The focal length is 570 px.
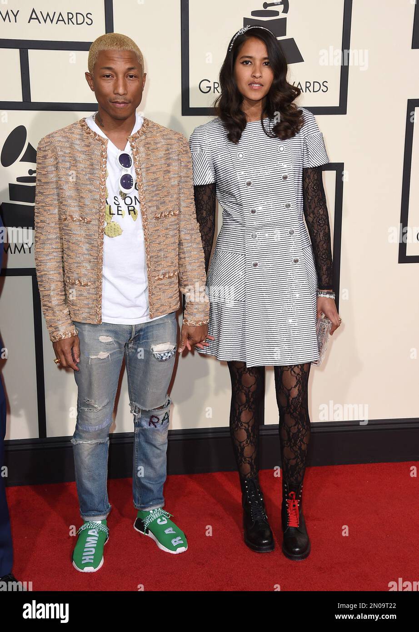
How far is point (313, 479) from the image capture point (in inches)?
114

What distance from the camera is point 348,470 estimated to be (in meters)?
3.00

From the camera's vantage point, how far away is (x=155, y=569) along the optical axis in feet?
7.18

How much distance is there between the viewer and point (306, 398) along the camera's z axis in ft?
7.48

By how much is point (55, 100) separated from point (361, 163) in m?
1.48

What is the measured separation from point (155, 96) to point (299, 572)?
212 cm

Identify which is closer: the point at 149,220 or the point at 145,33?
the point at 149,220

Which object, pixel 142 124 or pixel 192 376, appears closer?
pixel 142 124

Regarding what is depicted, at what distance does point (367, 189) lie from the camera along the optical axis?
285 cm

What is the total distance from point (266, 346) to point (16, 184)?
4.51ft

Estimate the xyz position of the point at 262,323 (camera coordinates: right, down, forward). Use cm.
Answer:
(21, 3, 222)

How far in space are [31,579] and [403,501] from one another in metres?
1.67

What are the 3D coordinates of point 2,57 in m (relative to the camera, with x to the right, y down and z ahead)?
(-0.91, -1.14, 2.50)

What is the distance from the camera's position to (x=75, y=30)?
2.52 metres

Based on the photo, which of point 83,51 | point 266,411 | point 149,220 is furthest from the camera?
point 266,411

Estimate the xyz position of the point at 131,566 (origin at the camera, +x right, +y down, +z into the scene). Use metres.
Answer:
(-0.30, 0.97, 2.21)

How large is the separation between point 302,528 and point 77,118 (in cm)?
203

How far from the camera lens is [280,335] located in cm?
222

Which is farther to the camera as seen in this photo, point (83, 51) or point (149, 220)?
point (83, 51)

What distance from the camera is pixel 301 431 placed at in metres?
2.29

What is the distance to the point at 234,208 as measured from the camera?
7.36 ft

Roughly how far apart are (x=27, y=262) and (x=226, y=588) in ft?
5.46

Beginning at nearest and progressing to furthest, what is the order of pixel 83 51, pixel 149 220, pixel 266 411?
pixel 149 220 < pixel 83 51 < pixel 266 411
